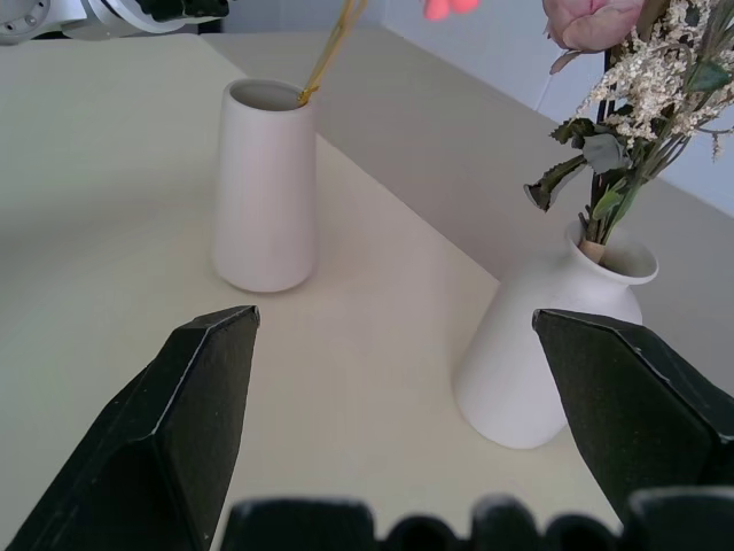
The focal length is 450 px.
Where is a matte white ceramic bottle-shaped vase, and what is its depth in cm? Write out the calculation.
Location: (266, 194)
Edge pixels: (264, 80), (264, 292)
Size in the image = 292 - 80 = 212 px
Actual size ≈ 14.7 cm
Depth = focal length * actual size / size in the image = 450 * 14.7 / 212 = 31.2 cm
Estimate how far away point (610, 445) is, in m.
0.078
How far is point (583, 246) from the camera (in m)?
0.238
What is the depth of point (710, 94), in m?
0.176
